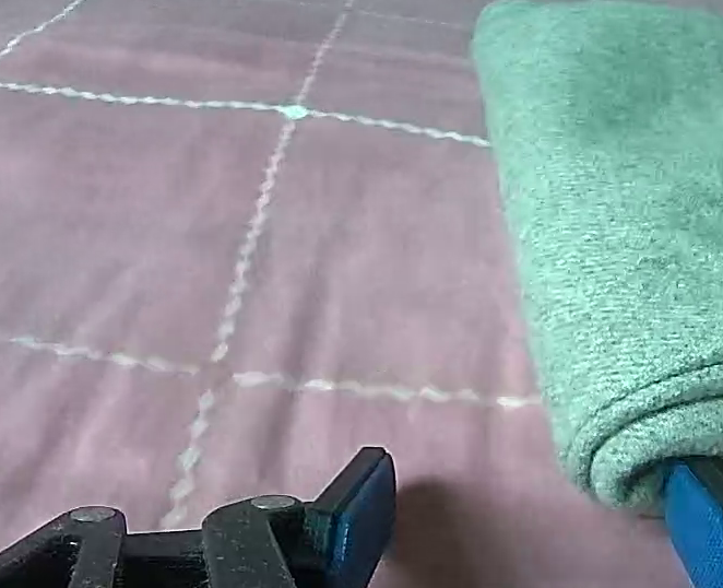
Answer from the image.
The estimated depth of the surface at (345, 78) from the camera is 344 mm.
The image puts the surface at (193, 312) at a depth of 214 mm.
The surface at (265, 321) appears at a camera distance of 213 mm.
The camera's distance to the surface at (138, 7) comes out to 402 mm.
